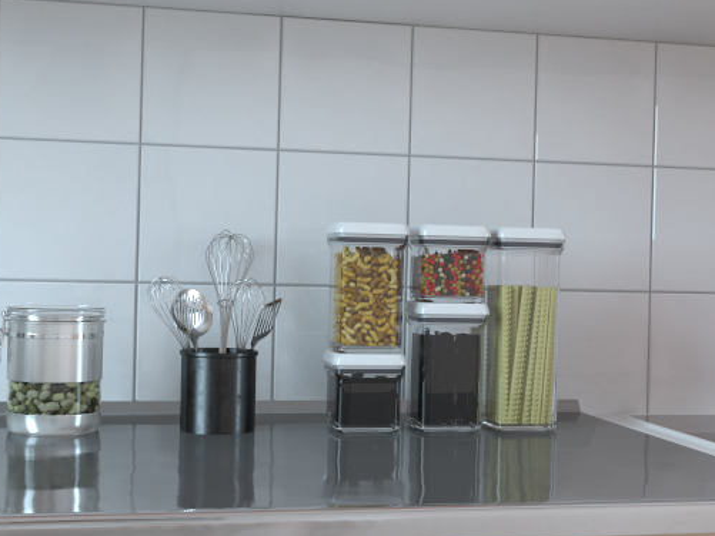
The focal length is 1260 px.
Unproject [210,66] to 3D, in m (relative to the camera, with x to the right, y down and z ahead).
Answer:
(-0.20, -0.28, 1.73)

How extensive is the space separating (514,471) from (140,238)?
2.17 feet

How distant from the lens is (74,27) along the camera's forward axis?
169cm

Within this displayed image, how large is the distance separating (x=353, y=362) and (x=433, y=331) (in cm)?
11

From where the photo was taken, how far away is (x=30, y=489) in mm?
1151

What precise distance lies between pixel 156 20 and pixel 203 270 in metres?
0.34

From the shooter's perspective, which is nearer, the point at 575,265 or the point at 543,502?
the point at 543,502

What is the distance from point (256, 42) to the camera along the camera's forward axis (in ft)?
5.71

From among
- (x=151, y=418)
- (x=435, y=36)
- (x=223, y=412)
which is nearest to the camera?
(x=223, y=412)

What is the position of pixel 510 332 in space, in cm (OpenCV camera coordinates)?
(19, 8, 160)

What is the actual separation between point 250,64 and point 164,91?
0.12 meters

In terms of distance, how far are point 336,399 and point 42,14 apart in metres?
0.64

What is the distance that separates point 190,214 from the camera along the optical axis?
1726 millimetres

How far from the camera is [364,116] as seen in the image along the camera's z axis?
5.82ft

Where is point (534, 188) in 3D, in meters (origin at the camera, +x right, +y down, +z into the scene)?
(0.26, -0.12, 1.83)

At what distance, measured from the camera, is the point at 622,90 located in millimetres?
1853

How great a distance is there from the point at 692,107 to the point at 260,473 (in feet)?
3.18

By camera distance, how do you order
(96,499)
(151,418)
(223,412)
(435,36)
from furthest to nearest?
(435,36)
(151,418)
(223,412)
(96,499)

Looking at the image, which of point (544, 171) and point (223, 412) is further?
point (544, 171)

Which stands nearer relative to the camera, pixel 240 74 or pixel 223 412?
pixel 223 412

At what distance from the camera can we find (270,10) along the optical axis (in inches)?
67.6

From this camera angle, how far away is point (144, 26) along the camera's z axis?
5.61 ft

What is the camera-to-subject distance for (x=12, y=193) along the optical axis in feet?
5.50
